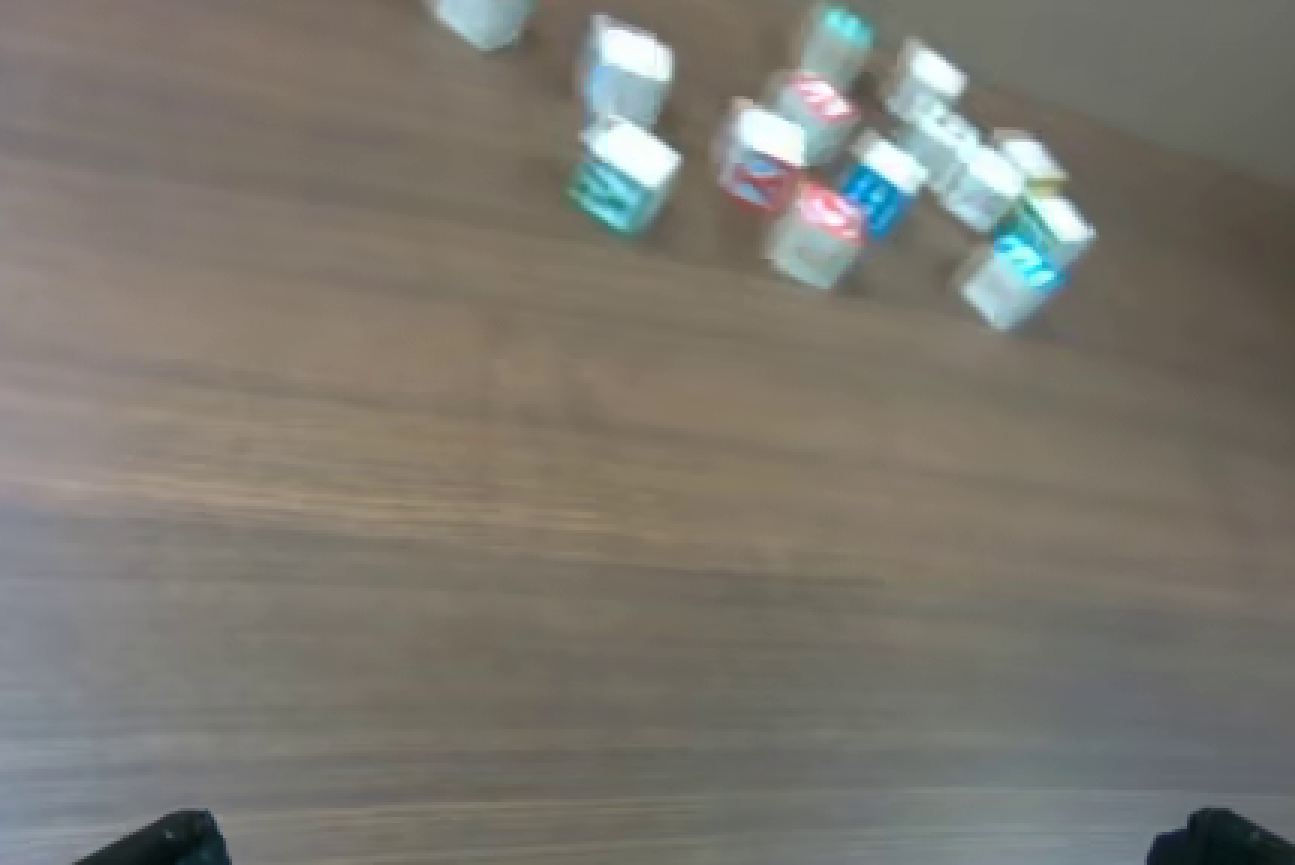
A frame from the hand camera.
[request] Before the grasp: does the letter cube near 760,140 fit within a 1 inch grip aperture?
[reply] No
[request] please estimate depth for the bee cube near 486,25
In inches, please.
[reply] 17.5
